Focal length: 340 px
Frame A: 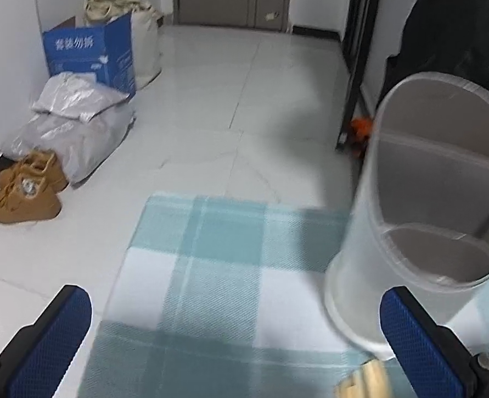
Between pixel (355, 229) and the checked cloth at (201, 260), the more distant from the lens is the checked cloth at (201, 260).
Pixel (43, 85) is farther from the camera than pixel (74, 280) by three hundred sixty millimetres.
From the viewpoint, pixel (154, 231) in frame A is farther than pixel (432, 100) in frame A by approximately one hundred eight millimetres.
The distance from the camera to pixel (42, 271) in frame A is seven hundred eleven millimetres.
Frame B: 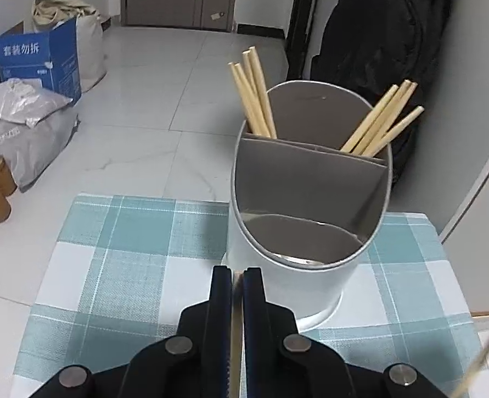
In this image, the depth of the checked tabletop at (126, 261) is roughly three hundred five millimetres.
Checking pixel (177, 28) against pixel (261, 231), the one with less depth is pixel (261, 231).
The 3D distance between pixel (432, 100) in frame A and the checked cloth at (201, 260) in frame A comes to two hundred nineteen millimetres.
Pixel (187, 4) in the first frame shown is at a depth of two thousand one hundred sixty-three millimetres.
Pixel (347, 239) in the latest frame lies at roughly two hundred fourteen millimetres from the camera.
